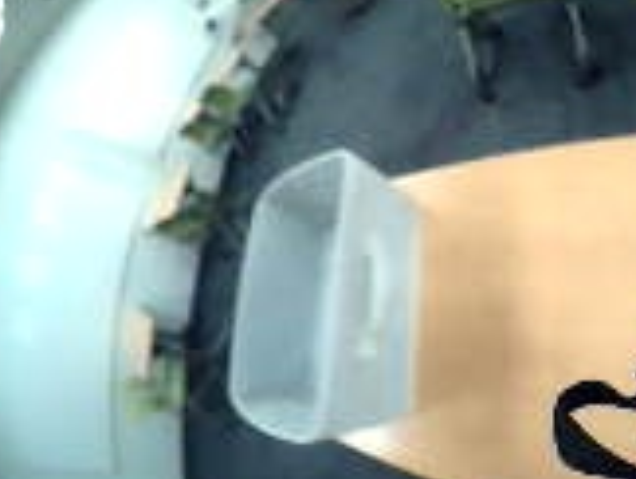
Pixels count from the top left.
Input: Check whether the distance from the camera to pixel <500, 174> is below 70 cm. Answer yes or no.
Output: Yes
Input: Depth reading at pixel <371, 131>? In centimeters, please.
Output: About 165.0 cm
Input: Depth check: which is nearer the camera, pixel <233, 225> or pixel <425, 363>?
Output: Pixel <425, 363>
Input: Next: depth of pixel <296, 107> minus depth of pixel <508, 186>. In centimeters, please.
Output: About 203.3 cm
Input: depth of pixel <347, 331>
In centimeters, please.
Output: About 31.7 cm
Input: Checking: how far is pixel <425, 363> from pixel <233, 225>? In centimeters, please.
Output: About 211.1 cm
